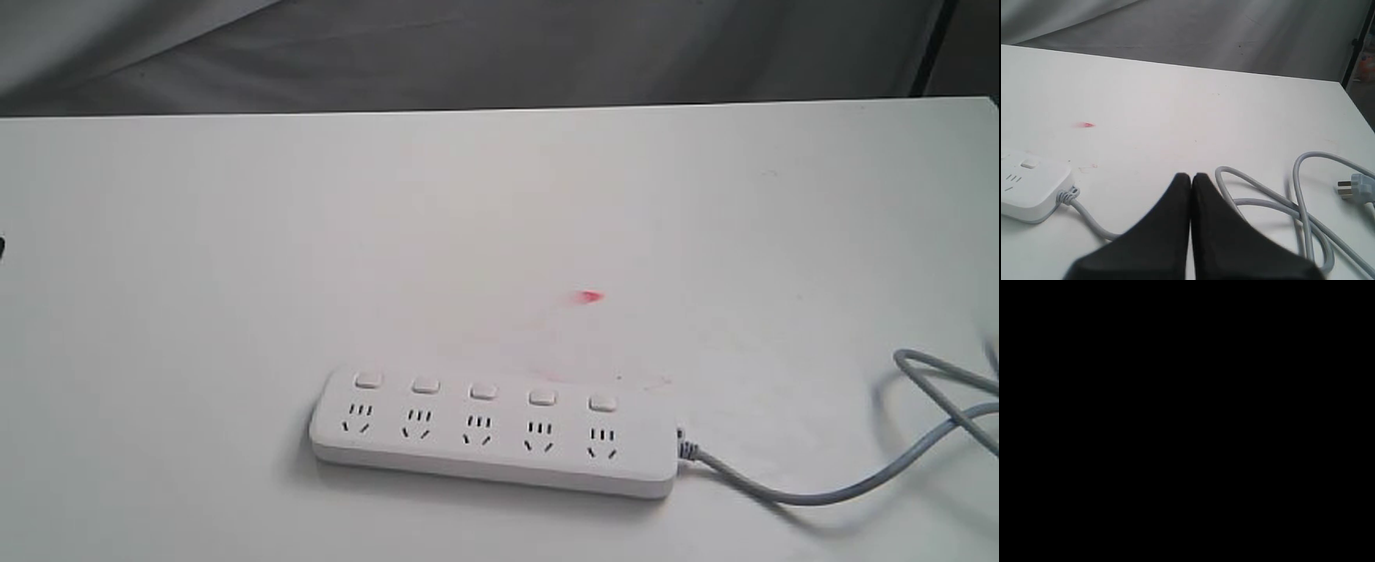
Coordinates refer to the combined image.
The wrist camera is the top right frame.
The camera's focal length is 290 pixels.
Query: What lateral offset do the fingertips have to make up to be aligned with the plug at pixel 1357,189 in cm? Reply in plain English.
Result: It comes to 20.5 centimeters right.
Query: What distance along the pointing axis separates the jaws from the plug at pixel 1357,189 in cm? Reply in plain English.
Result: Something like 19.9 centimeters.
